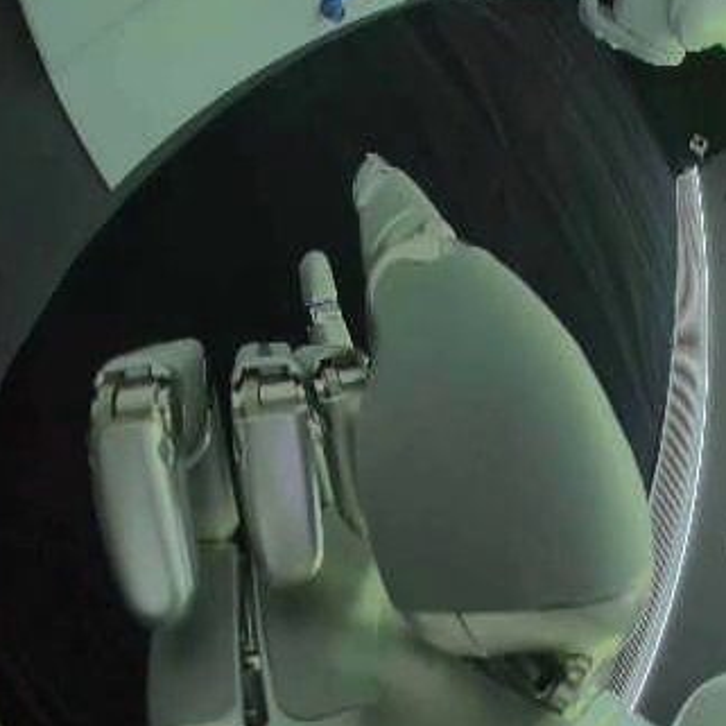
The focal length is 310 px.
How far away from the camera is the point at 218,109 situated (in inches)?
8.90

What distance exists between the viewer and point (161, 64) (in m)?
0.137

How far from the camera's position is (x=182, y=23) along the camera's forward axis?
0.404ft

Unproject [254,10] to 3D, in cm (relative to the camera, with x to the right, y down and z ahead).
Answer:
(-9.1, -20.5, 15.9)

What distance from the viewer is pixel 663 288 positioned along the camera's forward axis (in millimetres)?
1155

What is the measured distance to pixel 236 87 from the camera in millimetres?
220

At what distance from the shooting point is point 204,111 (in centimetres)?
21.4

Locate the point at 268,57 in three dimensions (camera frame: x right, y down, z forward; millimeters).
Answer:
(-96, -219, 218)

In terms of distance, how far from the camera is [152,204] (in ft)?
0.752

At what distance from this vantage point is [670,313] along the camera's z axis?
3.822ft

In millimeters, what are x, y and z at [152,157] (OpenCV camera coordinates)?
(-183, -130, 201)

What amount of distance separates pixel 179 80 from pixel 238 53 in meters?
0.056

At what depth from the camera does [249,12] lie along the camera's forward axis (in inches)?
6.21
